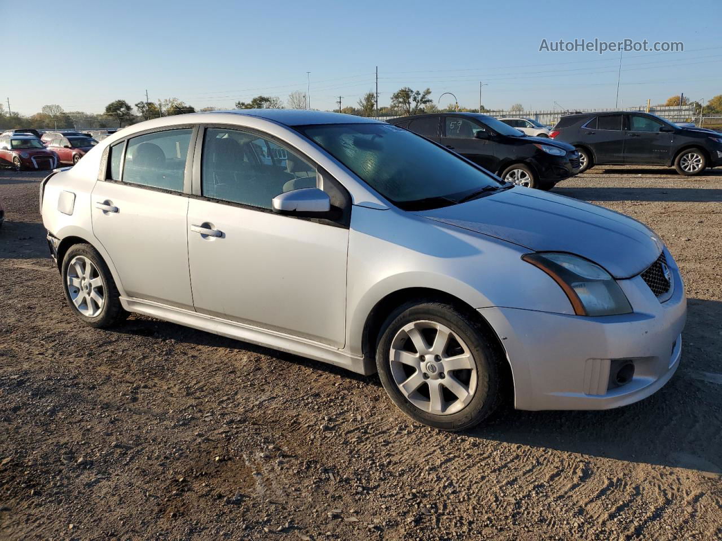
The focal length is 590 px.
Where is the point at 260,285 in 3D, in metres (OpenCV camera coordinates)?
(-0.62, 0.09, 3.65)

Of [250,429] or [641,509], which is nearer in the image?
[641,509]

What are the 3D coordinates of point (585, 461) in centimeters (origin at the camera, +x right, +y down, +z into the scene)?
(111, 94, 292)

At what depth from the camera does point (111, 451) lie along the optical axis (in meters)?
3.07

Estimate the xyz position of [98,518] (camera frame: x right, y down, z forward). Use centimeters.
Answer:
(-113, 107, 254)

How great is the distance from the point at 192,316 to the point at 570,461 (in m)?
2.61

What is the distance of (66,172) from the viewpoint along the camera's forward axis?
16.4ft

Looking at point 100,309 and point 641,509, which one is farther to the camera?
point 100,309

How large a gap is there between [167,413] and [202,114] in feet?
6.84

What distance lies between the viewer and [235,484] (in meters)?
2.77

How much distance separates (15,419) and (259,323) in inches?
58.7

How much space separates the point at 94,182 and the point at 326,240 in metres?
2.31

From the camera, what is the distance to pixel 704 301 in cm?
507

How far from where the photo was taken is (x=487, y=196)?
379 cm

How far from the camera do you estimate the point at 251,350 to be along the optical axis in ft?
14.5

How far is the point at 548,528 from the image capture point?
96.3 inches

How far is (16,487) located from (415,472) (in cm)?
188

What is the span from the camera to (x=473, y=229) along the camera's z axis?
3115 mm

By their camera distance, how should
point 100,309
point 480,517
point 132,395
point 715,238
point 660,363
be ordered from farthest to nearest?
point 715,238
point 100,309
point 132,395
point 660,363
point 480,517

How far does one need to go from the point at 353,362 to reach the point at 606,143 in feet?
46.3

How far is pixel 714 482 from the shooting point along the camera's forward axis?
2.70m

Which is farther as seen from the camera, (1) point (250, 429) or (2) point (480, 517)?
(1) point (250, 429)

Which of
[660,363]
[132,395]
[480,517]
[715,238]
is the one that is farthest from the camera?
[715,238]
